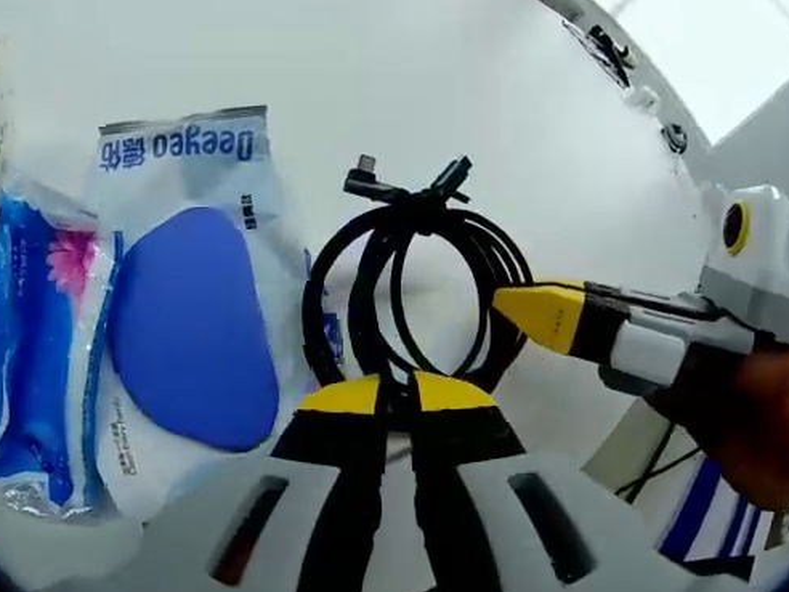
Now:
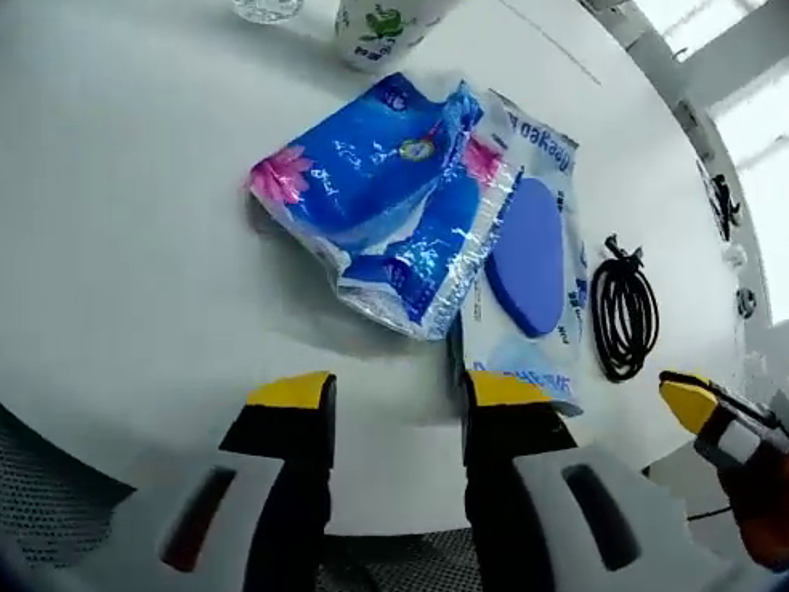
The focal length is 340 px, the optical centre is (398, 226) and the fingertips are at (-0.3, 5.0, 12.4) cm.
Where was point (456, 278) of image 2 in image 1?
[78, 434]
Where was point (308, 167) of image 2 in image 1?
out of view
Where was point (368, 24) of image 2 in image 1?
out of view
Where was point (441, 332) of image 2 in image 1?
[86, 505]
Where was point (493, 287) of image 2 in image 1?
[146, 414]
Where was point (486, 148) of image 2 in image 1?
[80, 232]
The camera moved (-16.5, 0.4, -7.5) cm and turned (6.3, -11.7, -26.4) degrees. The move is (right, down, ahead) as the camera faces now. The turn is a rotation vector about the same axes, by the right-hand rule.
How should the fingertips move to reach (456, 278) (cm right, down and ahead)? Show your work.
Same point in image 1: (78, 434)
Lens distortion: too large to triangulate
Depth by eye ~ 16.2 cm
Right of the camera = (x - centre x) * depth / focal length = (456 - 398) * 16.2 / 340 = 2.8 cm
Down from the camera = (y - centre y) * depth / focal length = (278 - 226) * 16.2 / 340 = 2.5 cm
From the fingertips = (right, down, depth) - fingertips = (2.8, 2.5, 16.2) - (-0.3, 5.0, 12.4) = (3.1, -2.5, 3.8) cm
Between the fingers? no
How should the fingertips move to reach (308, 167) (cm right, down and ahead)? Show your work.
Same point in image 1: out of view, so can't triangulate
Depth by eye ~ 15.4 cm
Right of the camera ~ -4.2 cm
Down from the camera ~ -2.8 cm
From the fingertips = (right, down, depth) - fingertips = (-4.2, -2.8, 15.4) - (-0.3, 5.0, 12.4) = (-3.9, -7.8, 3.0) cm
Between the fingers? no
